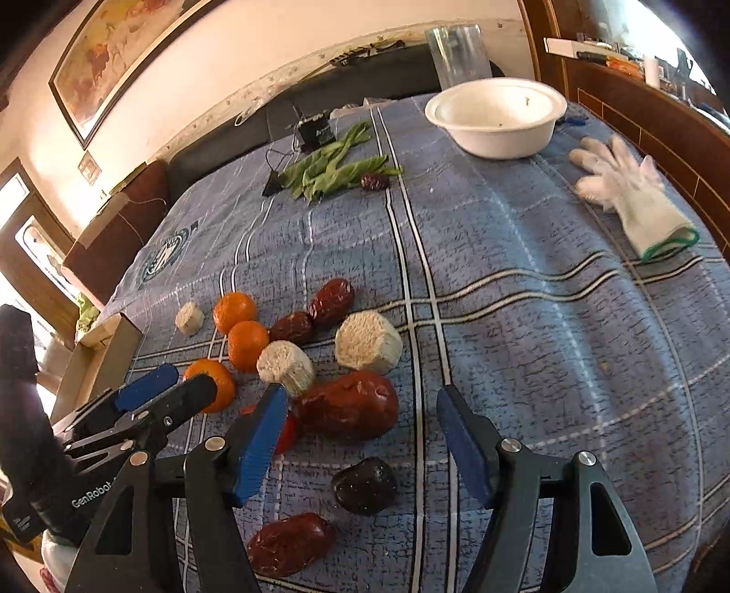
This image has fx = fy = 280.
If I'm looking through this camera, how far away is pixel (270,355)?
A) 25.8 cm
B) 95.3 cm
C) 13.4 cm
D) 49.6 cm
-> C
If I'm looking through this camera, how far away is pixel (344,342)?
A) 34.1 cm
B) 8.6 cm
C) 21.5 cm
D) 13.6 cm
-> D
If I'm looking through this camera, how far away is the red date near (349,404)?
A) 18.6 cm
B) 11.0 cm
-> B
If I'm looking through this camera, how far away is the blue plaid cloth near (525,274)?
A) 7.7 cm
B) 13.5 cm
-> B
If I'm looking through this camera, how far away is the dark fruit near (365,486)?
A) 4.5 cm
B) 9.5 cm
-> B
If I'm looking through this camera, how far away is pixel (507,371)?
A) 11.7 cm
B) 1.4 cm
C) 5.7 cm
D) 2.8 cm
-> A
